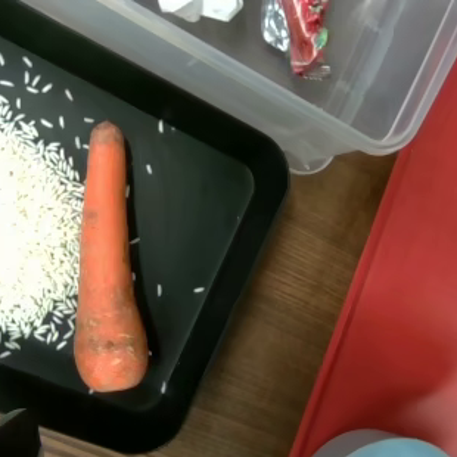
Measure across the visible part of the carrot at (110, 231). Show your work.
Physical size ≈ 14.5 cm
Opposite edges: (110, 124), (110, 391)
Size in pixels = 391 − 124 = 267 px
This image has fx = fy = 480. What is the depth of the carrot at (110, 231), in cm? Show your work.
Depth = focal length × physical size / size in pixels = 480 × 14.5 / 267 = 26.1 cm
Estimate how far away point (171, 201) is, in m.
0.287
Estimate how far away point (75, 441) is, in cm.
28.1
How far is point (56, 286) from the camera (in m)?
0.269
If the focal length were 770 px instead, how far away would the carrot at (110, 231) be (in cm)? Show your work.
Depth = focal length × physical size / size in pixels = 770 × 14.5 / 267 = 41.8 cm
